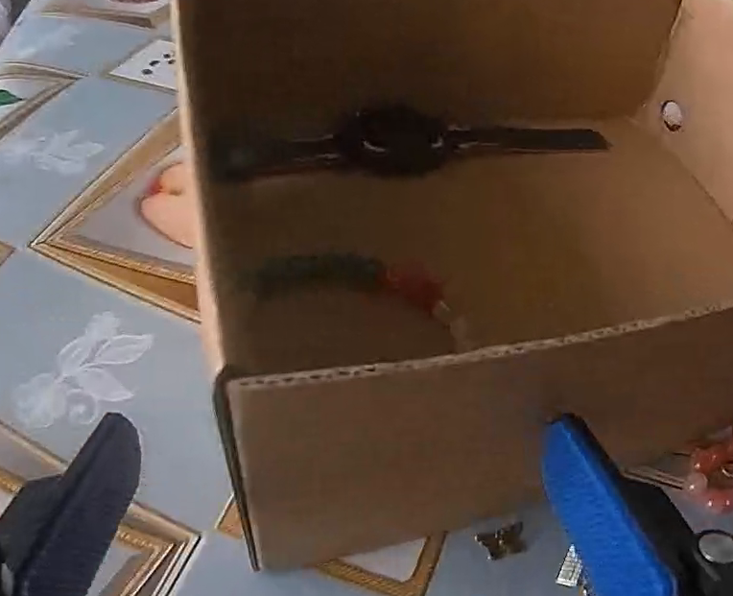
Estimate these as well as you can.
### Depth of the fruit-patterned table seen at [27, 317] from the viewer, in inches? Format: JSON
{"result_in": 8.0}

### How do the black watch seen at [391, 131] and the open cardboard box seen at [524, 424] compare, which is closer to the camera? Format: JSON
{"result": "open cardboard box"}

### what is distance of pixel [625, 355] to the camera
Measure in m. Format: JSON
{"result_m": 0.108}

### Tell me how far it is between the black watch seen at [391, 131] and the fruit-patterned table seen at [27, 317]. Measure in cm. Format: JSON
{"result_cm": 19.1}

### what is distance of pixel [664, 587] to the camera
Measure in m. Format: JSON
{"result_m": 0.066}

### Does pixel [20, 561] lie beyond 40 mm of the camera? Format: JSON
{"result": true}

